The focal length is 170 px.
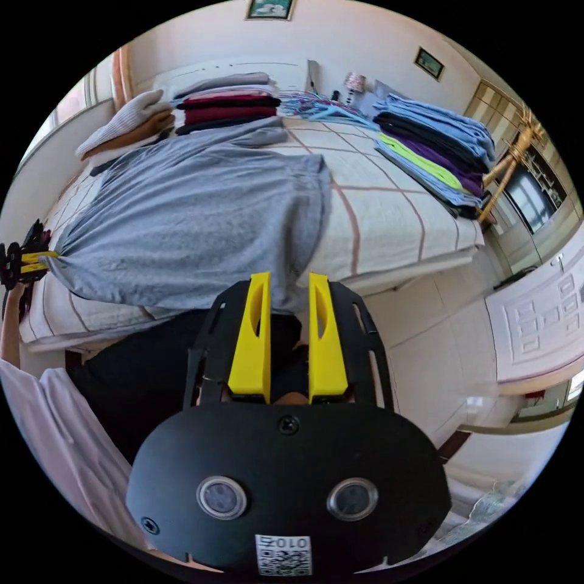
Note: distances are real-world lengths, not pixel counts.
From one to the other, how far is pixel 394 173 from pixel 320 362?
0.531m

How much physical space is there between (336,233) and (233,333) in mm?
226

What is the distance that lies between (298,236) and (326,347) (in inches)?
7.60

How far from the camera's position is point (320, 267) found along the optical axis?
0.872ft

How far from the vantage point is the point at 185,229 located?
0.197m

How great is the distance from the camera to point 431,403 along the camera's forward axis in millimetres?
687

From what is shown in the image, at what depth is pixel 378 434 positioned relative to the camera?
41mm

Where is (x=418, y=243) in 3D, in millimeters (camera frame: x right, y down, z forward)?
(268, -116, 296)

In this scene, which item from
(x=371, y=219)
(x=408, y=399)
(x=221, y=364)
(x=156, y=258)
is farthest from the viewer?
(x=408, y=399)

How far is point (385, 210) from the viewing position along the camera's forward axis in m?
0.273

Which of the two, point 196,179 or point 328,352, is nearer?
point 328,352

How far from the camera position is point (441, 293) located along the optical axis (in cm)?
95.0

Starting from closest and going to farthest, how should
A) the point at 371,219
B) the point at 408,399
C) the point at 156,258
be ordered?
the point at 156,258 < the point at 371,219 < the point at 408,399

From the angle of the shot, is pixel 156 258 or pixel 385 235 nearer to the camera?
pixel 156 258

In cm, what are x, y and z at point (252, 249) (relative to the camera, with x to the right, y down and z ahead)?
(-5.2, -6.3, 21.5)

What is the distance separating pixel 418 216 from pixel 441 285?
1.078 meters

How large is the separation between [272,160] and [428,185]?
1.445 ft

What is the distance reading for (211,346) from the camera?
7.2 cm

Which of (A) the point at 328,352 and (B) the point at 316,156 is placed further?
(B) the point at 316,156

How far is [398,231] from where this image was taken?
0.896ft

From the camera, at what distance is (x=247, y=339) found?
75mm

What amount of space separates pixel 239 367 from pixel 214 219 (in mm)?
213

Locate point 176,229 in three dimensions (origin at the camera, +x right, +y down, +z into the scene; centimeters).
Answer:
(-16.1, -9.4, 19.5)
